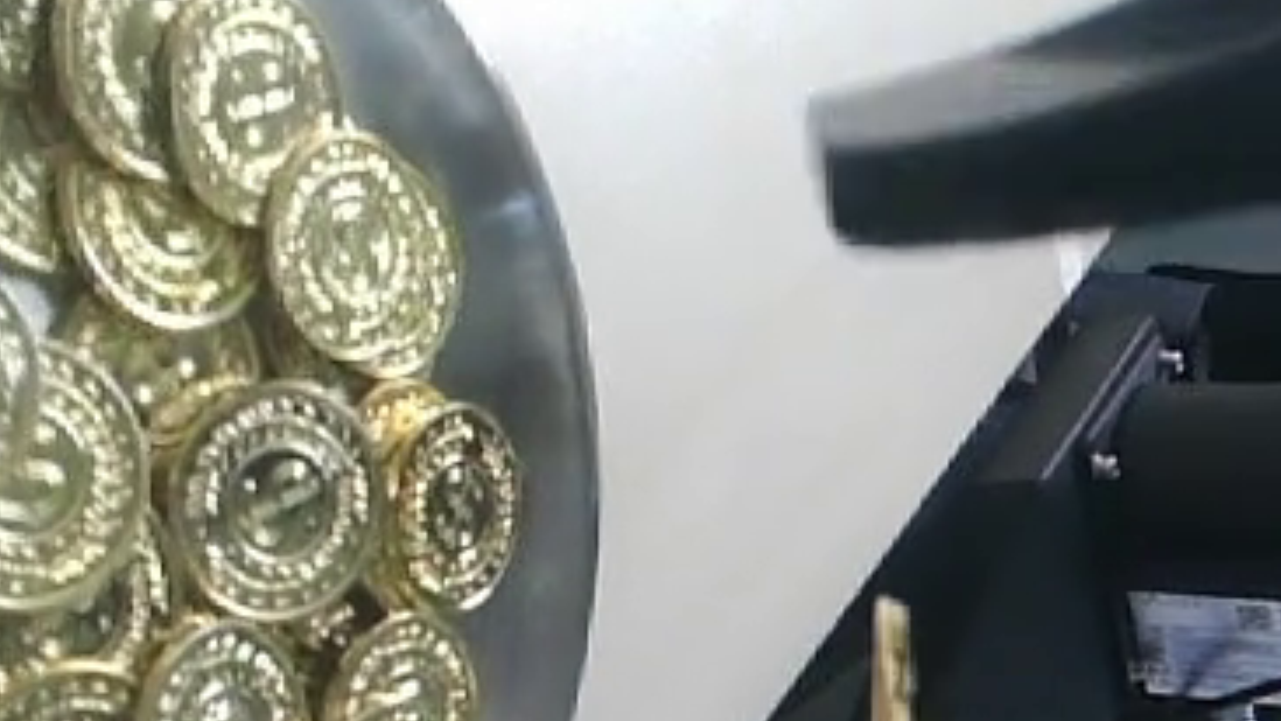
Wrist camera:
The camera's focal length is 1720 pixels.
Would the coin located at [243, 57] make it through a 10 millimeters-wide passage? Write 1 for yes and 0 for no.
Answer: 0
